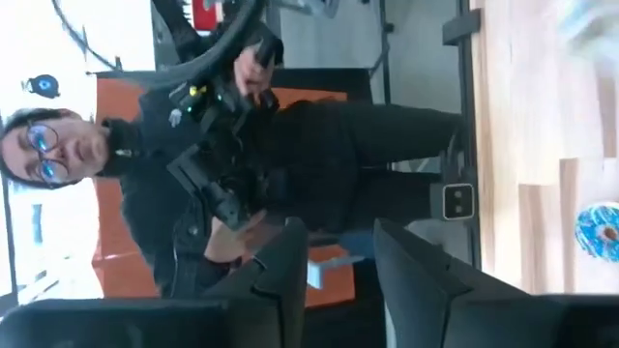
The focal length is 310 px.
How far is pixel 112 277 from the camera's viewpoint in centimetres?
166.6

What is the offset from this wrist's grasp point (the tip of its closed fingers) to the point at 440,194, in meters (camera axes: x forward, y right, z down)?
(0.273, 0.149, 0.004)

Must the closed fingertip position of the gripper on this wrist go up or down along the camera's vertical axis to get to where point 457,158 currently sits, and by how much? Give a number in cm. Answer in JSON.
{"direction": "up", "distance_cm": 4.1}

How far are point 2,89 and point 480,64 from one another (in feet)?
10.76

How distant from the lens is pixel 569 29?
280 mm

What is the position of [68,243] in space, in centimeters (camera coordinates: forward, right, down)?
(238.3, -186.6, 51.6)

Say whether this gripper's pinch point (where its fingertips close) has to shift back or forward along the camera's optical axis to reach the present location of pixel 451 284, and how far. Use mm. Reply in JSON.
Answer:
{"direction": "back", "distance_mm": 48}

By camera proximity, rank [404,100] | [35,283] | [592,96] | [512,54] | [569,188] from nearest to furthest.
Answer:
[592,96] < [569,188] < [512,54] < [404,100] < [35,283]

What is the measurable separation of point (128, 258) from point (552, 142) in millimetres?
1899

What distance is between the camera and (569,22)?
28.0cm

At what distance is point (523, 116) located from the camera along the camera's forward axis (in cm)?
32.6

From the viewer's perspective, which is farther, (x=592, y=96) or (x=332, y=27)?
(x=332, y=27)

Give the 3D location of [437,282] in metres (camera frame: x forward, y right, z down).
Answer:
(0.063, 0.026, 0.022)

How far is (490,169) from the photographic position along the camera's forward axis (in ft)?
1.22

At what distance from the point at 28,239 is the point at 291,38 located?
3.19 m

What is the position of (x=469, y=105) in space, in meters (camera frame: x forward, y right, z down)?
(0.394, 0.201, -0.089)

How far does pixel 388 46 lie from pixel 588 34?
1.92 metres

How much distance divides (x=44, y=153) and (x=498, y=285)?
700mm

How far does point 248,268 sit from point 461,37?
1.398ft

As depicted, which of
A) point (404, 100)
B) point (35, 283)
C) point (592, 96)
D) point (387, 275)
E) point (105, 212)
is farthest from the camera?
point (35, 283)

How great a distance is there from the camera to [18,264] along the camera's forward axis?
229.5 centimetres

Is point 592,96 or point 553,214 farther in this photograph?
point 553,214

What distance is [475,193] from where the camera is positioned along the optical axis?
0.39 metres

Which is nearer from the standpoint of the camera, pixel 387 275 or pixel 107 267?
pixel 387 275

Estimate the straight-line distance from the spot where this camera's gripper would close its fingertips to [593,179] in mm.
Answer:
288

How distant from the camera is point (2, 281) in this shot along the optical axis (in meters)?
2.18

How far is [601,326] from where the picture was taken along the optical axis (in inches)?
1.39
